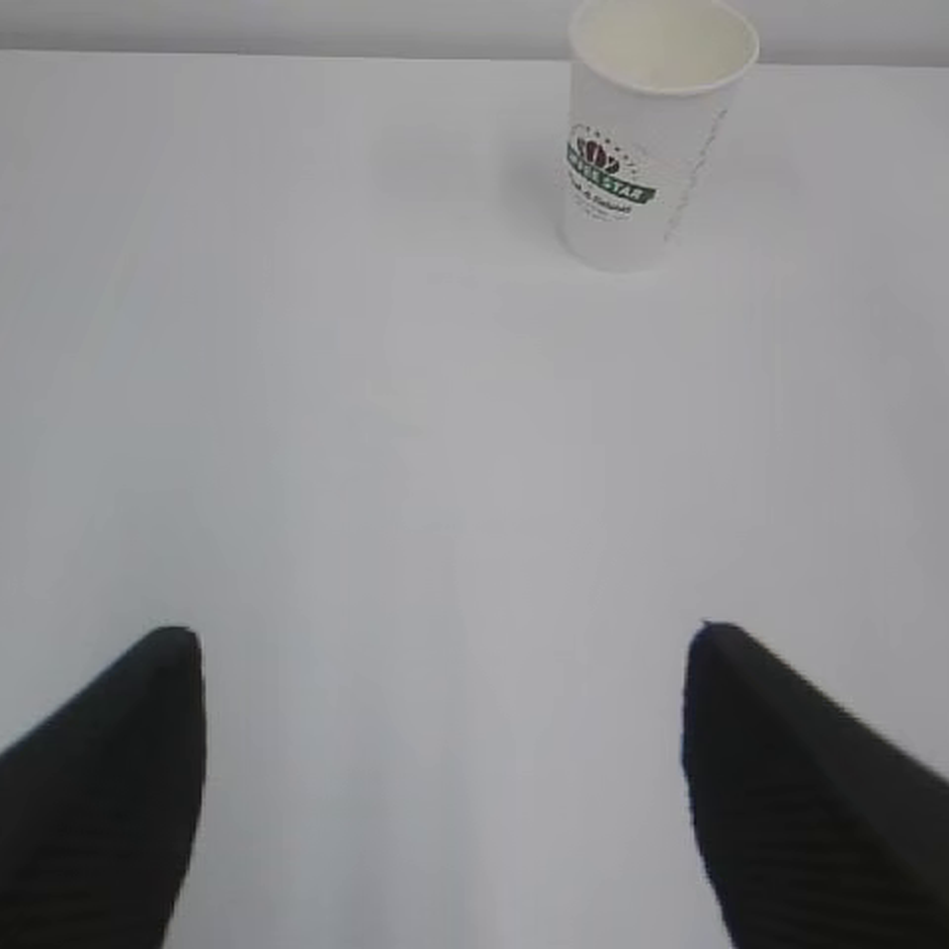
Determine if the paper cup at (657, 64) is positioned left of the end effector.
No
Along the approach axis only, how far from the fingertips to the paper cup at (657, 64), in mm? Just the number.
426
